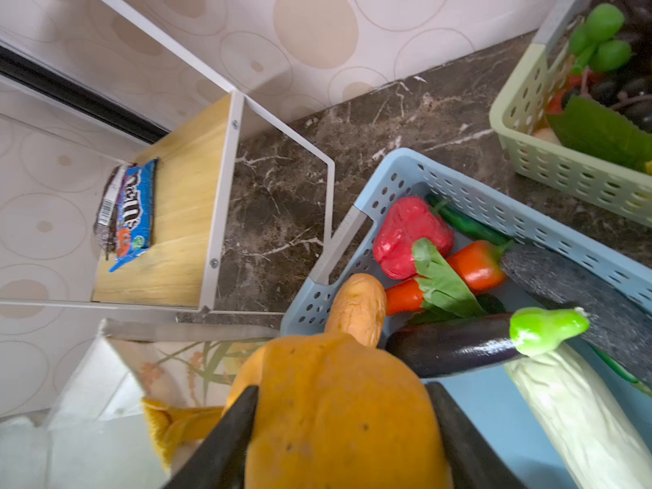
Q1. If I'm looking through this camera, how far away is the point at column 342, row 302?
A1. 24.6 cm.

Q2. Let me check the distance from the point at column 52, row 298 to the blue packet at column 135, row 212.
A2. 32.2 cm.

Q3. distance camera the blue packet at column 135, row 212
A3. 33.2 cm.

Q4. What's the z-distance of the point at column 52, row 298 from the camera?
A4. 50.1 cm.

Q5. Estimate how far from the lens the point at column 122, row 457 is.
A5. 25.3 cm.

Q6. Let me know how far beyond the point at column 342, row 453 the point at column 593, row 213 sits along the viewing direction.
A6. 14.1 cm.

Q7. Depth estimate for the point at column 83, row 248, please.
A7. 53.4 cm.

